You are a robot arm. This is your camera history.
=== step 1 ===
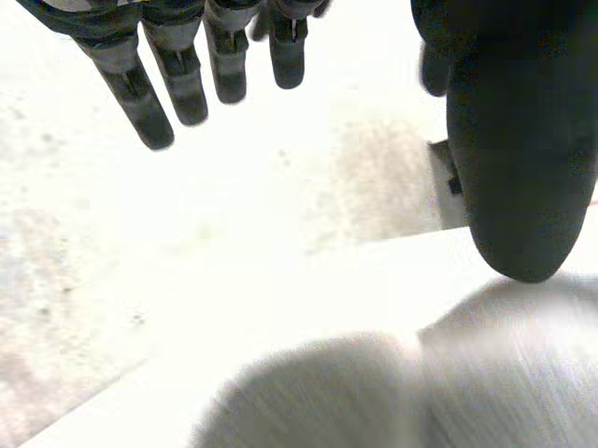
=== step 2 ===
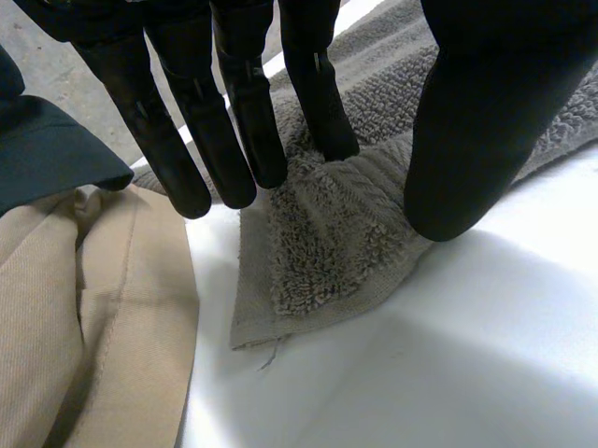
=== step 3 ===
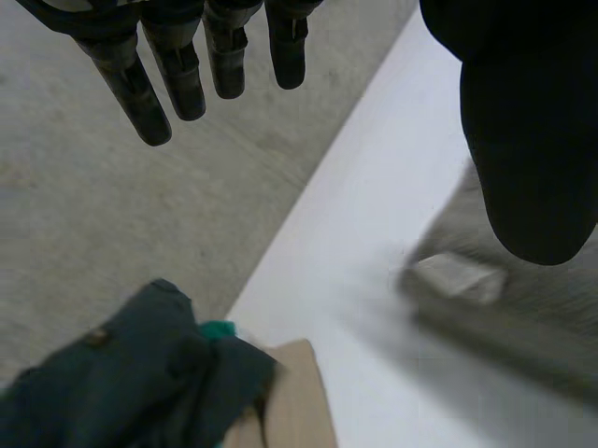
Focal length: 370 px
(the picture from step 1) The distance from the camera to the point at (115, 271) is 0.615 metres.
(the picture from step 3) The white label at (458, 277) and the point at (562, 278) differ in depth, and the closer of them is the point at (562, 278).
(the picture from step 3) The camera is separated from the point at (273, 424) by 0.274 metres.
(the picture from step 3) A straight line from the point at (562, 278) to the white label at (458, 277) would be 0.068 metres long.
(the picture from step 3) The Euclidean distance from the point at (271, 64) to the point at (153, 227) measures 0.361 metres.
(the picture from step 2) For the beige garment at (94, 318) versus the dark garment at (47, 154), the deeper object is the dark garment.
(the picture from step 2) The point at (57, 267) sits 0.139 metres from the camera.
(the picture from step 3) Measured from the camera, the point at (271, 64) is 0.671 metres away.
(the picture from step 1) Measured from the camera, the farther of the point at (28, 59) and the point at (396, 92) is the point at (396, 92).
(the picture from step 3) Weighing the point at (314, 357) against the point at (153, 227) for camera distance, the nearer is the point at (314, 357).
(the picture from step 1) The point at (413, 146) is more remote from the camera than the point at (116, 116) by 0.852 metres.
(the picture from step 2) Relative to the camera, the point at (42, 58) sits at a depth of 0.476 metres.
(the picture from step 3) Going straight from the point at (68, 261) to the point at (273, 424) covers 0.483 metres.
